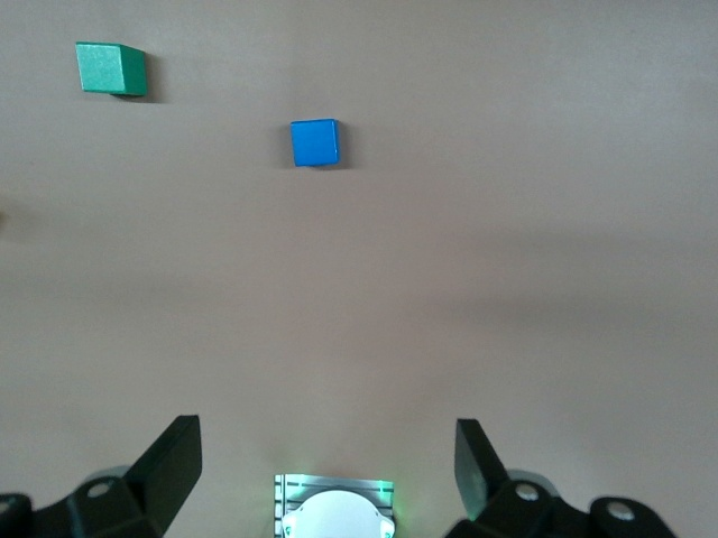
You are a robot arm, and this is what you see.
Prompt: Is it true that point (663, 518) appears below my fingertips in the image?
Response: Yes.

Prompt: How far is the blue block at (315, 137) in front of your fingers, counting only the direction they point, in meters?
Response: Roughly 0.350 m ahead of the tips.

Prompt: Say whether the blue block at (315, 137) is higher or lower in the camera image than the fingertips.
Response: In the camera image, the blue block at (315, 137) appears higher than the fingertips.

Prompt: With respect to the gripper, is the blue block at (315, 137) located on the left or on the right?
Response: Left, as far as I can tell.

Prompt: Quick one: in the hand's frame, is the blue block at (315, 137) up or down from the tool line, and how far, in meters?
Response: It's 0.172 m up.

